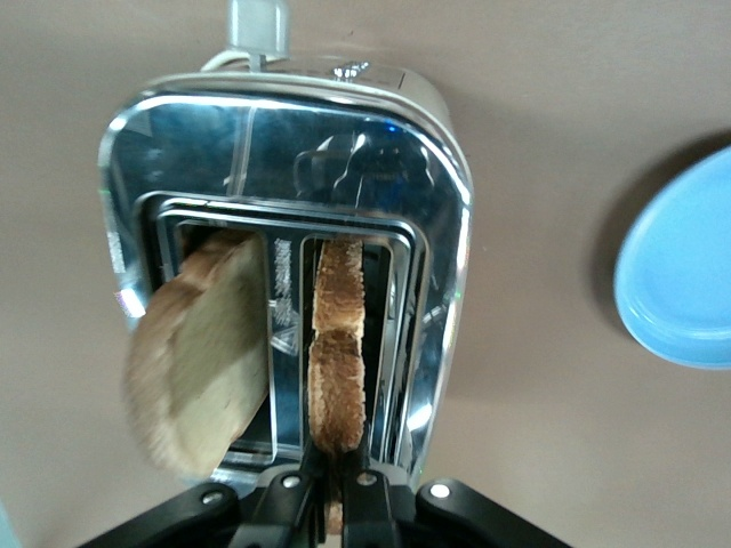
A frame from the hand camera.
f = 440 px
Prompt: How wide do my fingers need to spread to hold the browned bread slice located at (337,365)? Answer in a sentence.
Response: The browned bread slice located at (337,365) is roughly 1.6 centimeters across.

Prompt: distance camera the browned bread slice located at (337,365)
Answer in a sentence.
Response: In camera coordinates, the browned bread slice located at (337,365) has a depth of 12.8 centimeters.

